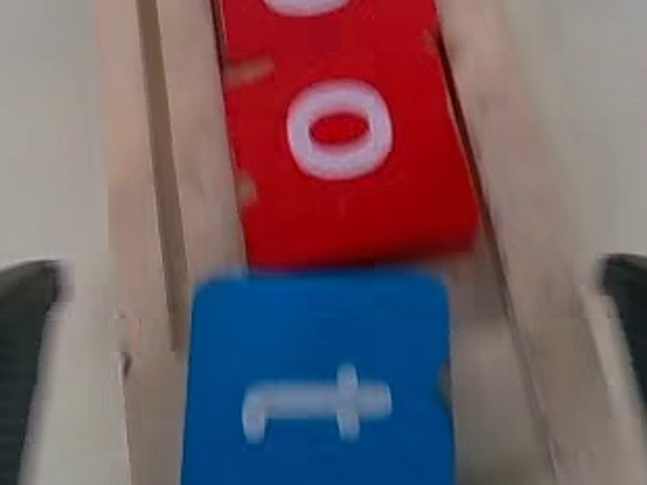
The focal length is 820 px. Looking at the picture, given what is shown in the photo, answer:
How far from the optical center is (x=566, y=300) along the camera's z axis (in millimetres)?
107

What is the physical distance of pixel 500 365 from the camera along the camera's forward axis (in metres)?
0.105

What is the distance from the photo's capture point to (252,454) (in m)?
0.092

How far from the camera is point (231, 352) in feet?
0.319

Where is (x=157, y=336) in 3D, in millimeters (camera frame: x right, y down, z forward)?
(-22, 12, 109)

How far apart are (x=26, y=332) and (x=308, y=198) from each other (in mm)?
38

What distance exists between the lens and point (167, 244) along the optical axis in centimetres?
11.4

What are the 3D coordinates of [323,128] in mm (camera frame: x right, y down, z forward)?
(0, -15, 109)

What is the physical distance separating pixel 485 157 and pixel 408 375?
0.035m

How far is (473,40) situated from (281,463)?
66 millimetres

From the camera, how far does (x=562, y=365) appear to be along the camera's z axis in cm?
10.4

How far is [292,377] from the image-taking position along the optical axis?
3.76 inches

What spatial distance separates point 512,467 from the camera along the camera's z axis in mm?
100

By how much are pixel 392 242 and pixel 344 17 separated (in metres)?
0.034

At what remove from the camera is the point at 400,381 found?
0.309ft

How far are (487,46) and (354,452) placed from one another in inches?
2.46

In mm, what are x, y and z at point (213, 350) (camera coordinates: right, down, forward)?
(-13, 13, 98)

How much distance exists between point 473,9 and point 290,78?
1.22 inches
